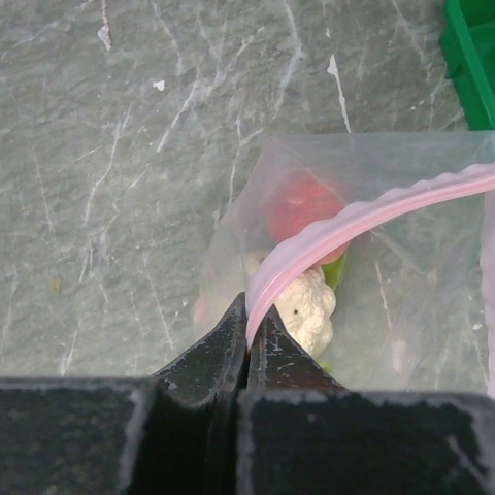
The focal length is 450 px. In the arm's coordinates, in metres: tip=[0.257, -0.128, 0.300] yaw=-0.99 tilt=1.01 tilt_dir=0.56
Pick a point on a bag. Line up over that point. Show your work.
Bag: at (420, 246)
Going straight down, the gripper lands at: (259, 303)
Error right in the image ≈ 0.159 m
Error up in the image ≈ 0.057 m
Image right, in the arm's axes = (cos(yaw), sin(yaw)) = (cos(-0.99), sin(-0.99)) = (0.549, -0.836)
Image up, in the arm's axes = (-sin(yaw), cos(yaw)) = (0.836, 0.549)
Move = error right × image right + error up × image up = 0.159 × (0.549, -0.836) + 0.057 × (0.836, 0.549) = (0.135, -0.102) m
New position = tip + move = (0.257, -0.128) + (0.135, -0.102) = (0.392, -0.230) m
Length of the move = √(0.135² + (-0.102)²) = 0.169 m
Already lined up (within 0.02 m)? 0.169 ≥ 0.02, so no
